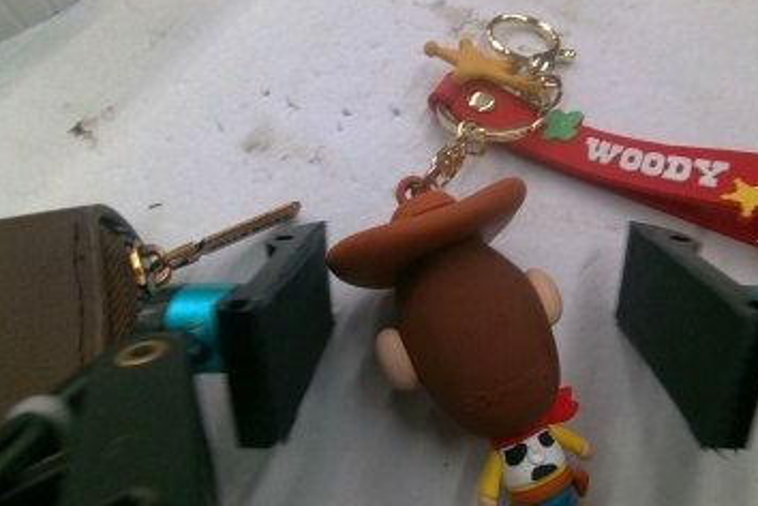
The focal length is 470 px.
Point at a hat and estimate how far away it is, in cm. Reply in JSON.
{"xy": [435, 221], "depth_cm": 8.1}
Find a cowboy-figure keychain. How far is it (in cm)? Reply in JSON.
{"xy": [467, 348], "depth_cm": 7.7}
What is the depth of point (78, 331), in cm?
7.8
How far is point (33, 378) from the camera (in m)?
0.073
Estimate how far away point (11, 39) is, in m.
0.147
